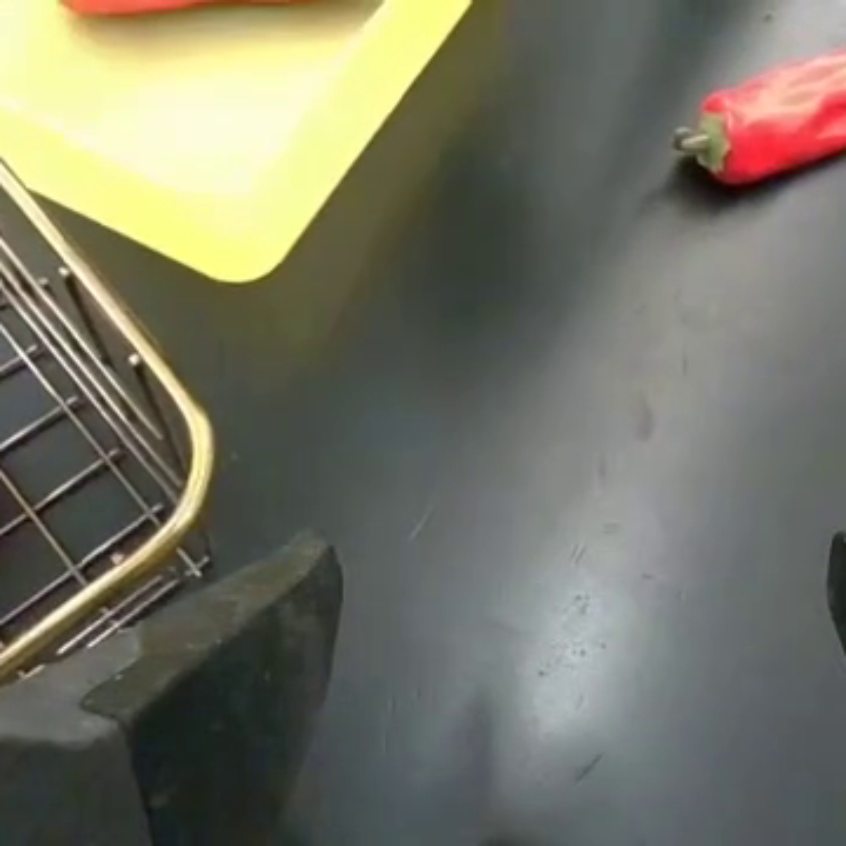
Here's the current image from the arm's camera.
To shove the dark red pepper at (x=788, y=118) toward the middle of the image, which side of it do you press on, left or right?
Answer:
right
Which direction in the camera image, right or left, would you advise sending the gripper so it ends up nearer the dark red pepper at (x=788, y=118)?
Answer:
right
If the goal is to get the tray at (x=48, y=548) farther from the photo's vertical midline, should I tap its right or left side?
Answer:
right
